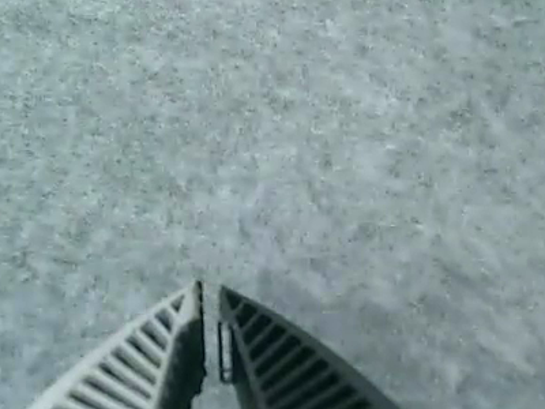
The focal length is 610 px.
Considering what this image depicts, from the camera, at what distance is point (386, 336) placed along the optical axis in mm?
181

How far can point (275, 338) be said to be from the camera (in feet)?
0.372

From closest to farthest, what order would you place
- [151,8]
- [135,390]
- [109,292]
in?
[135,390]
[109,292]
[151,8]

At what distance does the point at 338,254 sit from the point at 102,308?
0.071 metres

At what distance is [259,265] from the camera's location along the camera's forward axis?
0.181 meters

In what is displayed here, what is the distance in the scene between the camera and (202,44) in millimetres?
212

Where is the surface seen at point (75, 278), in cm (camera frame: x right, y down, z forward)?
(-5.3, 2.0, 16.5)

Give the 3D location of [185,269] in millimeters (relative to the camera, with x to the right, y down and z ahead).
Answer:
(-24, 18, 173)

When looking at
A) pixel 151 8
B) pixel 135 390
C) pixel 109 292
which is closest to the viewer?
pixel 135 390

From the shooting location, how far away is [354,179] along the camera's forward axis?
0.659 ft

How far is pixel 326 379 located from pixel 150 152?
0.355ft

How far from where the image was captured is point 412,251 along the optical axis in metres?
0.194

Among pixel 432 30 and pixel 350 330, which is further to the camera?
pixel 432 30

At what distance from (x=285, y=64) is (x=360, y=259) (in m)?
0.074

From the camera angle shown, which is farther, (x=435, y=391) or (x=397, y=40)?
(x=397, y=40)

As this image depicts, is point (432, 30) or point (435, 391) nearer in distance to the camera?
point (435, 391)

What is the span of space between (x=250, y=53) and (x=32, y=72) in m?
0.071

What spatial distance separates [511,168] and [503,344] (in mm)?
64

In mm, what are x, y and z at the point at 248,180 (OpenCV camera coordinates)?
(-7, -7, 189)

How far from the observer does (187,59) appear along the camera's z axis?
0.681 feet

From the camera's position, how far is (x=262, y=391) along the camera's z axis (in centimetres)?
10.0

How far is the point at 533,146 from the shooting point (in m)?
0.224

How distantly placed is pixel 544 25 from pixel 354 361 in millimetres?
163
